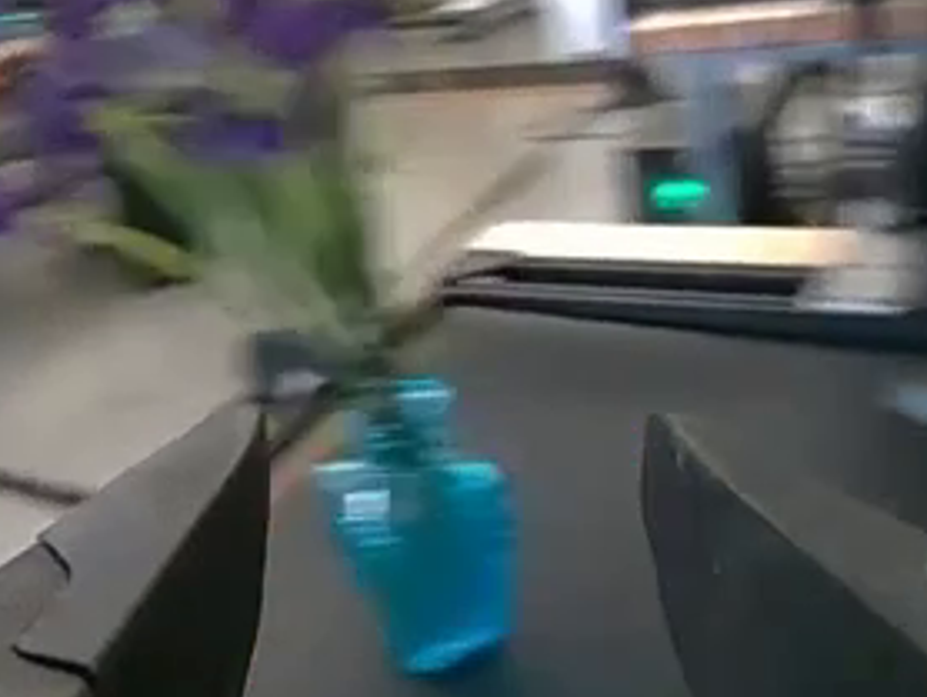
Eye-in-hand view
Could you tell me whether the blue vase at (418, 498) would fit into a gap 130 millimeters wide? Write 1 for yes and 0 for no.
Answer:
1
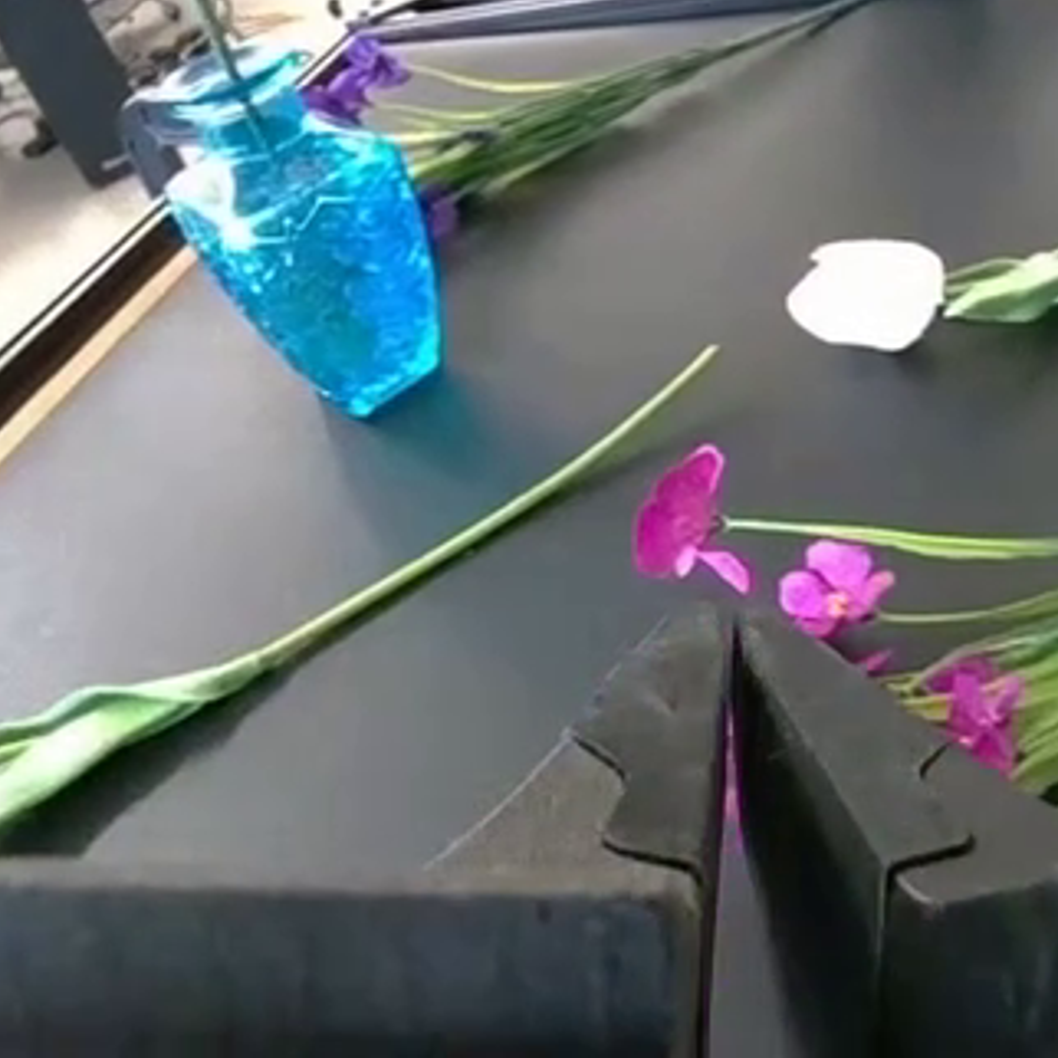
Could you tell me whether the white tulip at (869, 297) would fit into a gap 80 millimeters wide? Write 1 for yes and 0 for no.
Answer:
1
